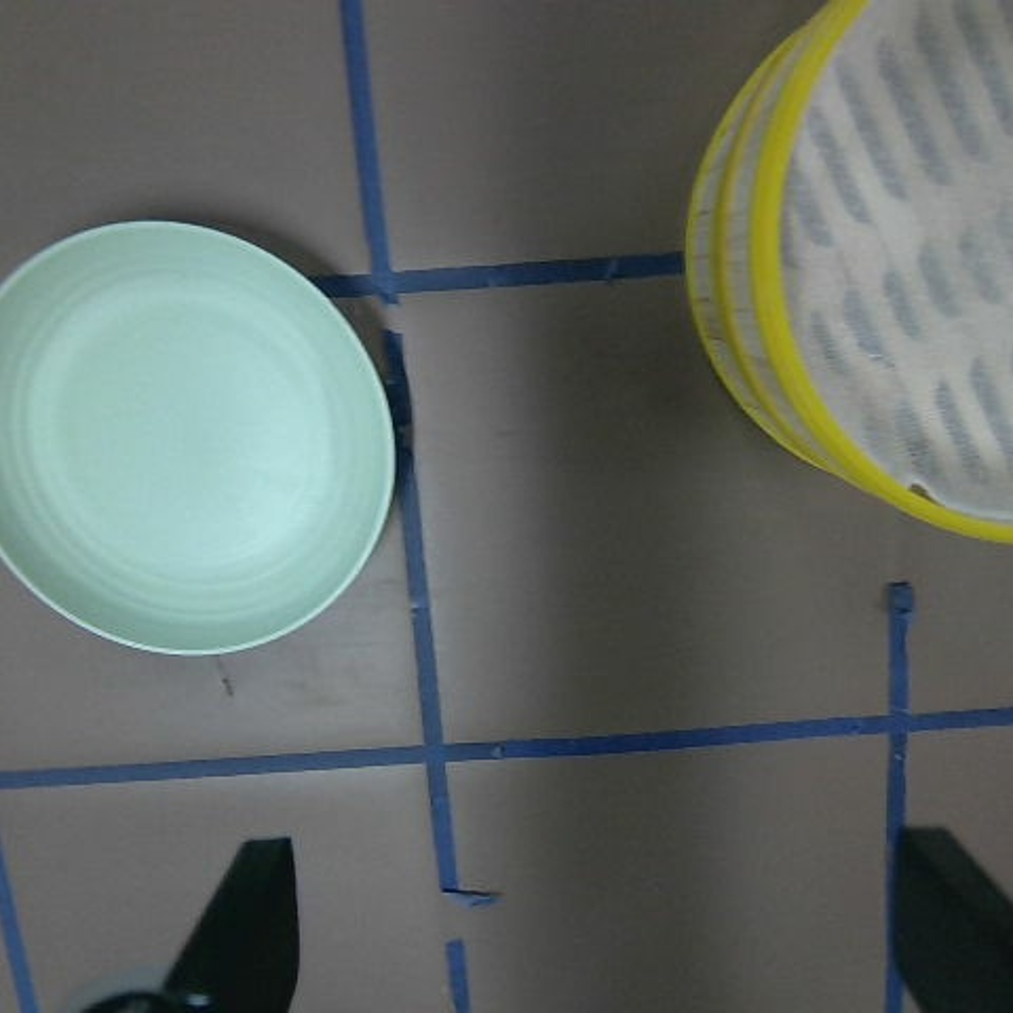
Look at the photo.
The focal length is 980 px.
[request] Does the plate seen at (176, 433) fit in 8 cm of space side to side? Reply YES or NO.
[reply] NO
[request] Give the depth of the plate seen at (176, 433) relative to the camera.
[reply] 46.5 cm
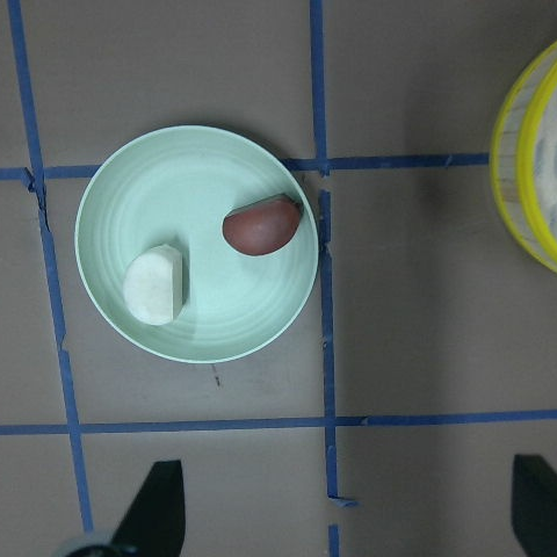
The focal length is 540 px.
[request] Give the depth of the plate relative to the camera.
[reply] 44.9 cm
